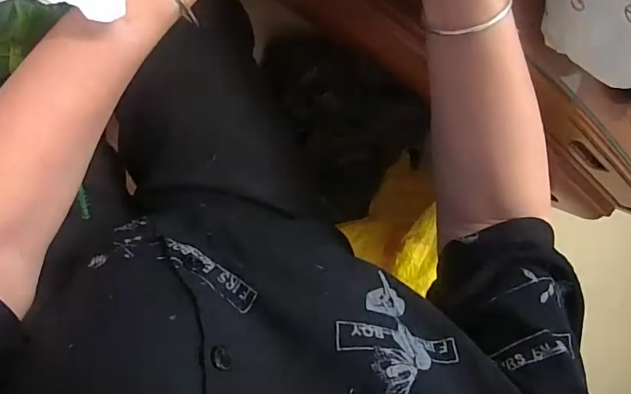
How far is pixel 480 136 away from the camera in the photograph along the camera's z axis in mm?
298

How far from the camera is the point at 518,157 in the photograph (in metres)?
0.29

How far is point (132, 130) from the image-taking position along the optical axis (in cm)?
36.7

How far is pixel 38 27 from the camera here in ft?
0.76

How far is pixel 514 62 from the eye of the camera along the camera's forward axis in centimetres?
27.0

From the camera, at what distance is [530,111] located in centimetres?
28.5

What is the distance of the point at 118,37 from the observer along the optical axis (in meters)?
0.23

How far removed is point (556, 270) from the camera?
0.29m

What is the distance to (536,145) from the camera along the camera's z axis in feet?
0.97
